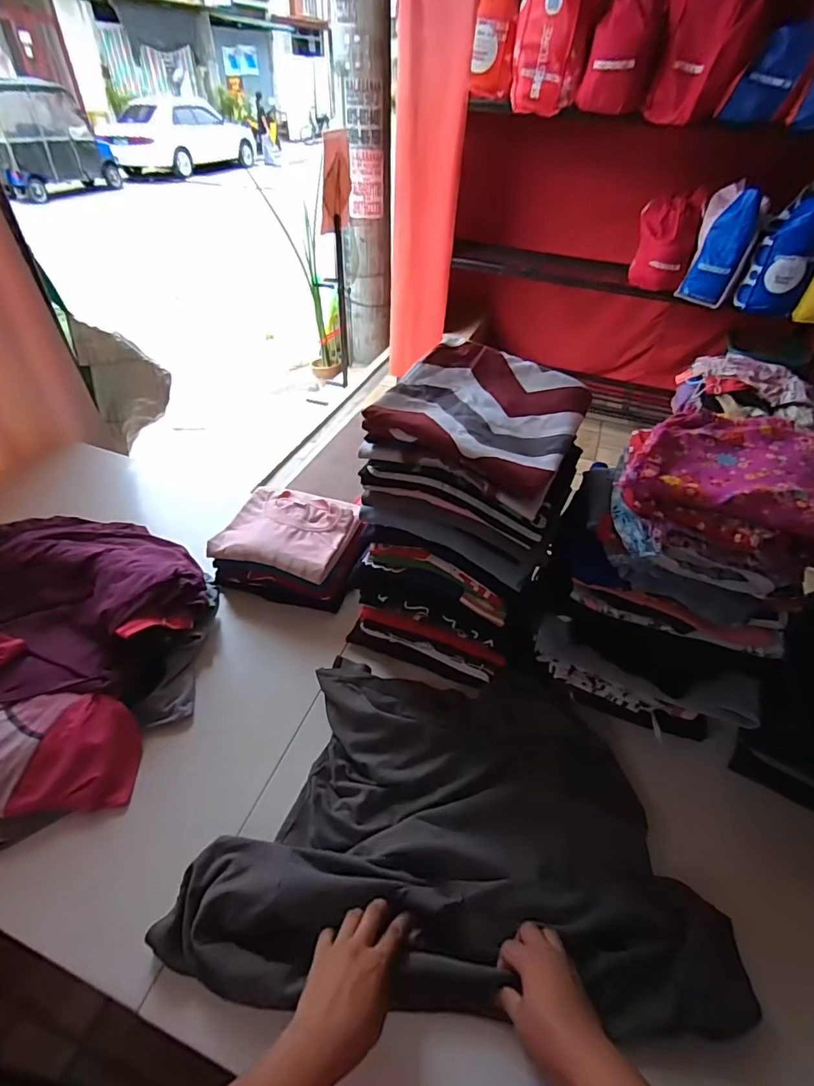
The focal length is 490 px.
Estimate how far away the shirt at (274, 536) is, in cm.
87.5
